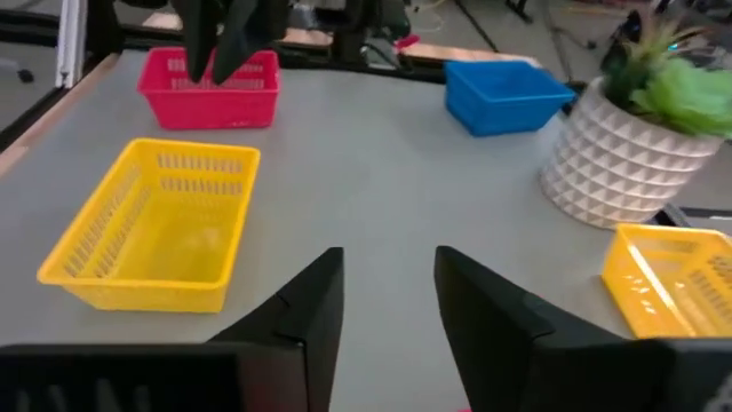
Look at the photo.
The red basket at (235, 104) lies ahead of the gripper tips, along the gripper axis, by 33.9 cm.
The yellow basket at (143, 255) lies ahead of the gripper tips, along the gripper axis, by 17.6 cm.
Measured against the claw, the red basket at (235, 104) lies left.
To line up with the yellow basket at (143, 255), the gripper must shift left.
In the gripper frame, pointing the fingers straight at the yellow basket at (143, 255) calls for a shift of 19.2 cm left and 9.2 cm down.
